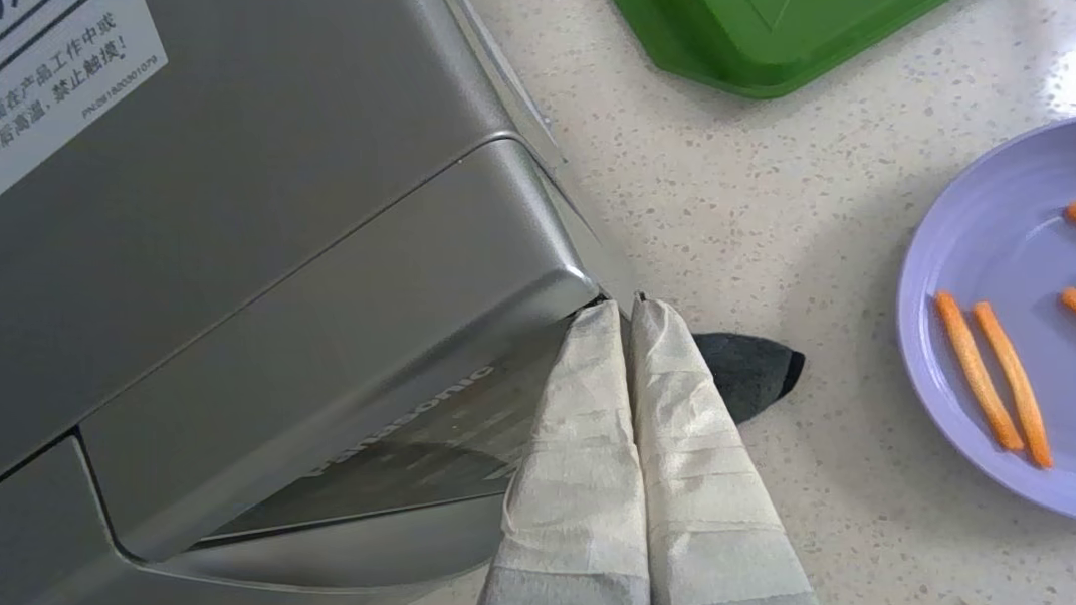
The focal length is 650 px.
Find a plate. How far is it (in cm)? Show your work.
Location: (1017, 462)
Endpoints: (1046, 127), (1046, 507)
Size in pixels = 507 - 127 = 380 px
Physical size: about 18.7 cm
Depth = focal length * physical size / size in pixels = 650 * 18.7 / 380 = 32.0 cm
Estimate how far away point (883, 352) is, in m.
0.347
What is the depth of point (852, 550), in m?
0.335
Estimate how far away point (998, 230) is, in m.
0.332
